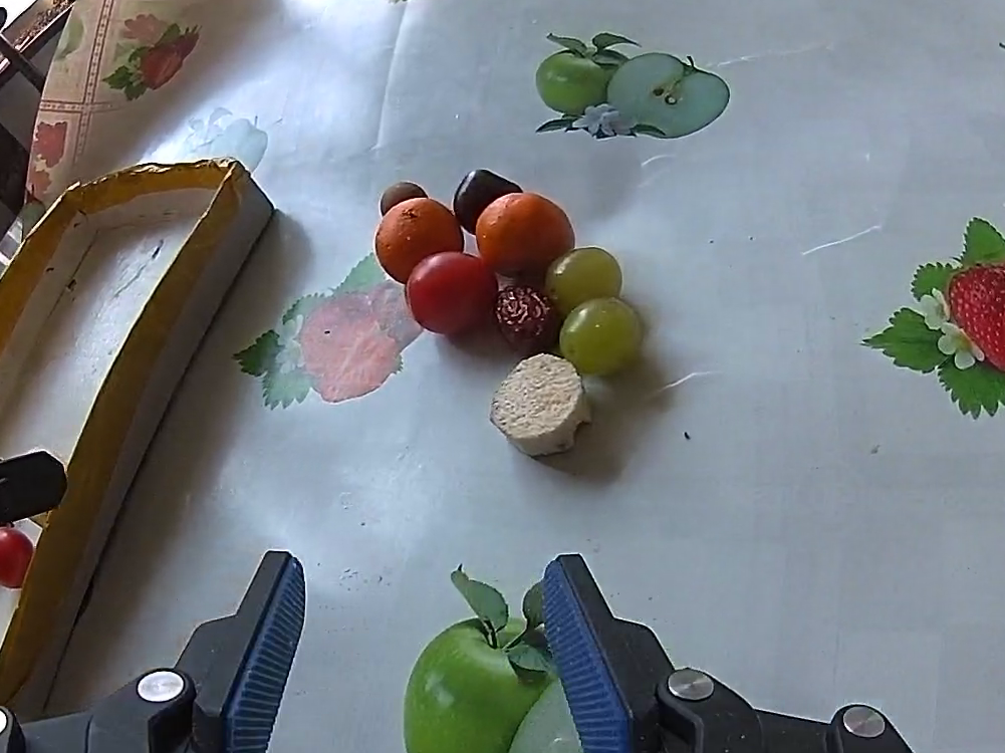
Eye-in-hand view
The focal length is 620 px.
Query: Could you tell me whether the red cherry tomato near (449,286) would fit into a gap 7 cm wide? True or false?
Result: True.
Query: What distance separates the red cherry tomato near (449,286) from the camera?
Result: Around 21.5 cm.
